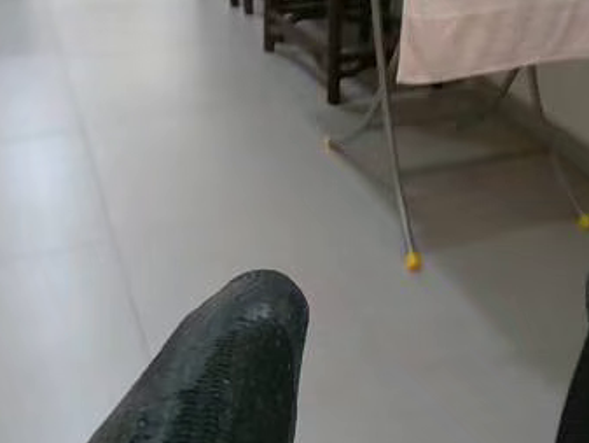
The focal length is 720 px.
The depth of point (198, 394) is 7 cm.
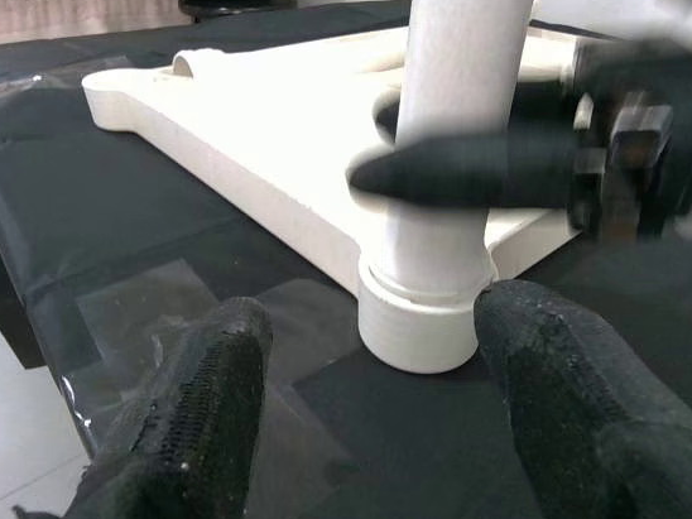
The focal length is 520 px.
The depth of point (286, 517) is 17 cm.
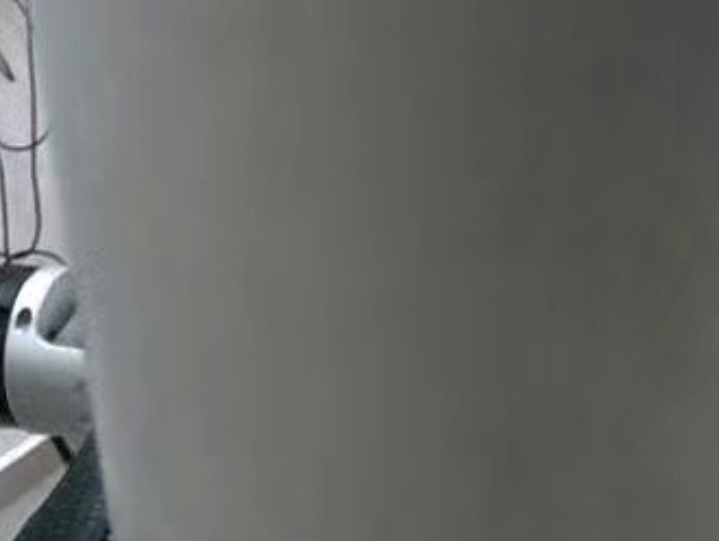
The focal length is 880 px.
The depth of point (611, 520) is 6 cm.
